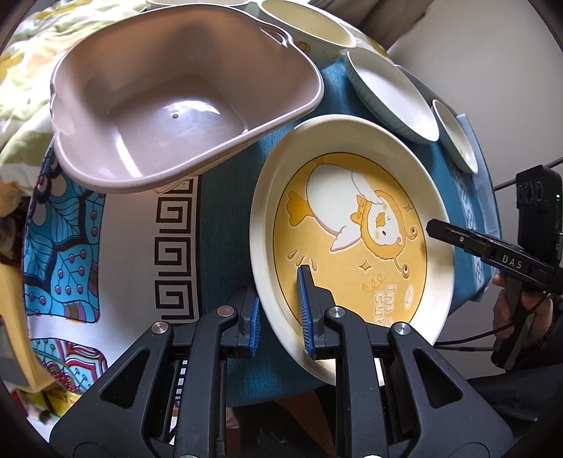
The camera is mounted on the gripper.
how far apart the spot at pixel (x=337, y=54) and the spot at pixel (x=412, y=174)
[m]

0.141 metres

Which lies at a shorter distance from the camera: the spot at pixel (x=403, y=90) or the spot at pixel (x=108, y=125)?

the spot at pixel (x=108, y=125)

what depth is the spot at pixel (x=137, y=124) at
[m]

0.117 metres

